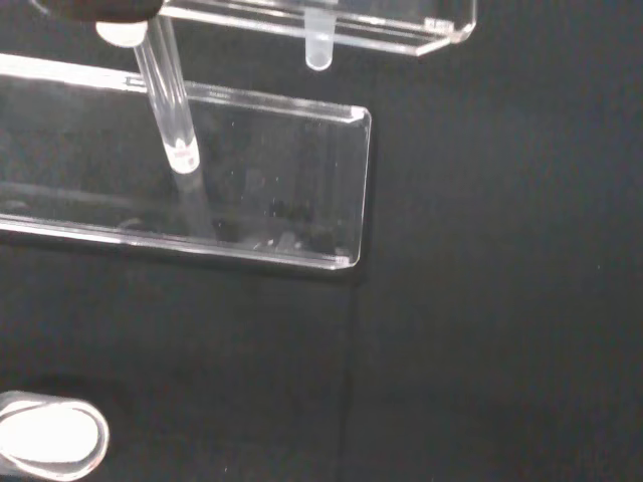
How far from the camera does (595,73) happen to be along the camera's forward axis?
388 millimetres

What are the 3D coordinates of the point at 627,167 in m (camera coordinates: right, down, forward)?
(0.180, -0.045, 0.369)

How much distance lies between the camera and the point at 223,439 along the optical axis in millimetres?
294

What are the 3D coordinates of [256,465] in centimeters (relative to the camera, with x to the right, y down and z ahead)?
(-3.2, 10.6, 29.2)

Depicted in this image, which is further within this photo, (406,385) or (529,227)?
(529,227)

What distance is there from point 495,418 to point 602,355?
7.0 cm

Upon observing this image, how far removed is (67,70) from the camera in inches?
13.55

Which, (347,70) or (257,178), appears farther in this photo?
(347,70)

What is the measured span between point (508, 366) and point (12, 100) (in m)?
0.300

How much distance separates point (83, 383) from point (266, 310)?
9.3 cm

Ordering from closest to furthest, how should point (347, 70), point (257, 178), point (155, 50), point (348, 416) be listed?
point (155, 50), point (348, 416), point (257, 178), point (347, 70)

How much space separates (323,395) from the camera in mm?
306

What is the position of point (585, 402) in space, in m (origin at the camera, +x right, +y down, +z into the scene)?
(0.135, 0.083, 0.321)

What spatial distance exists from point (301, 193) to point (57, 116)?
13.8cm

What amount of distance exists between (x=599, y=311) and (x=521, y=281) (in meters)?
0.045

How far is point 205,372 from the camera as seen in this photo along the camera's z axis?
0.302 meters

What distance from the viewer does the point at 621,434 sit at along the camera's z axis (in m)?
0.318

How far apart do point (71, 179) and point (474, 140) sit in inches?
8.88

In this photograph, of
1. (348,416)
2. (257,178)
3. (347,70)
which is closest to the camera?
(348,416)

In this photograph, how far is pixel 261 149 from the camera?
341mm

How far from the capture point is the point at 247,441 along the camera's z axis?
0.295 metres

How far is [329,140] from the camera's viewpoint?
1.143 feet

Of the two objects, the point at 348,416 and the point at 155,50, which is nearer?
the point at 155,50
